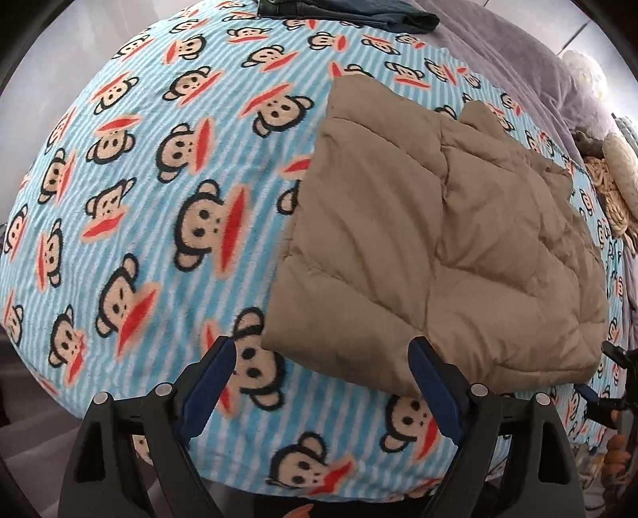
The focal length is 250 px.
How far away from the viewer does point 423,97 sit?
270 mm

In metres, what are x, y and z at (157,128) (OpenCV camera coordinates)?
(-0.188, -0.166, 0.202)

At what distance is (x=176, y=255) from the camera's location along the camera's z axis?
183mm

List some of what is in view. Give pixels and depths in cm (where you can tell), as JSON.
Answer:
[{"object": "blue striped monkey-print blanket", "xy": [159, 199], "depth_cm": 18.9}, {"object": "tan quilted puffer garment", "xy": [438, 247], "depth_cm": 16.0}, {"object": "grey blanket", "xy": [518, 59]}]

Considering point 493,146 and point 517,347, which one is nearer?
point 517,347

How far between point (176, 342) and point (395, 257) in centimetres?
17.6

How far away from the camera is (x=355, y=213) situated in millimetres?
145

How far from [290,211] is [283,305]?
100 mm

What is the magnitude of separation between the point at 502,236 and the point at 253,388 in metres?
0.227

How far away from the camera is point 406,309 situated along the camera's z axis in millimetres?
152

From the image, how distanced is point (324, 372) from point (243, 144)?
8.48 inches

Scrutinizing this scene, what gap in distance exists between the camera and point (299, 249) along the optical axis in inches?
5.60

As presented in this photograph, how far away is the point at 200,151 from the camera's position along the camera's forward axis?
0.206 m

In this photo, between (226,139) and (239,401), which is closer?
(239,401)

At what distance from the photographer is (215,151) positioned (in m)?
0.208

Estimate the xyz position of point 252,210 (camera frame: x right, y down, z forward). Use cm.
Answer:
(-5.8, -5.3, 20.2)

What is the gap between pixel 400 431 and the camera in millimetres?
168
